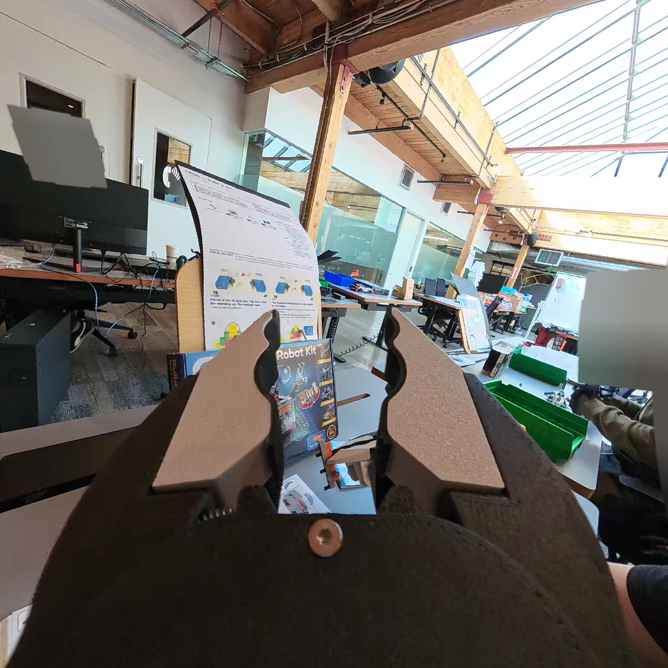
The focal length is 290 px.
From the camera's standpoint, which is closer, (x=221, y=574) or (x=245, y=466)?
(x=221, y=574)

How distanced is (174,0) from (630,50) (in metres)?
6.105

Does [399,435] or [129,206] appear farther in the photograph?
[129,206]

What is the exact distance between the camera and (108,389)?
5.821 feet

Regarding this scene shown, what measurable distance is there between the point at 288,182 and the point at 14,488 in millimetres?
4866

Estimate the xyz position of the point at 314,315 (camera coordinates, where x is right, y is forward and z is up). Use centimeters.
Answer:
(-4.6, 70.4, 4.3)

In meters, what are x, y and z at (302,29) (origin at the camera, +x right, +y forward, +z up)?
(-0.344, 3.244, 3.371)

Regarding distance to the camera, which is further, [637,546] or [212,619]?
[637,546]

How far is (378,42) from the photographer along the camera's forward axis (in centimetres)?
259.9

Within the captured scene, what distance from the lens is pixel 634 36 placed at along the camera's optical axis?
4039 millimetres

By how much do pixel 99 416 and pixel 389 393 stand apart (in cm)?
68.0

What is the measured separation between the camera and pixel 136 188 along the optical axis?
4.513ft

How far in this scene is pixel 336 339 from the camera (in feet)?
12.538

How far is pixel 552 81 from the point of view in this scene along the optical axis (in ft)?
15.335

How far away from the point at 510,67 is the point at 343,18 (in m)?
3.262

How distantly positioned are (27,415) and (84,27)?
13.088ft

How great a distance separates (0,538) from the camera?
33.9 cm

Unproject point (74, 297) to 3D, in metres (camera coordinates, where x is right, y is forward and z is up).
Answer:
(-1.165, 1.303, 0.162)

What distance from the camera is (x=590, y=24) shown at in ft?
12.690

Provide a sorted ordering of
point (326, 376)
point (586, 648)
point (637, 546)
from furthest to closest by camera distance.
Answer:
point (637, 546) > point (326, 376) > point (586, 648)

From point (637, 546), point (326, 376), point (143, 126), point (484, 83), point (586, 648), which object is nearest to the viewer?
point (586, 648)

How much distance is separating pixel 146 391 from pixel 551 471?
2199 millimetres

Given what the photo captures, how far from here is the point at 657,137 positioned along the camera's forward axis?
4.852 m
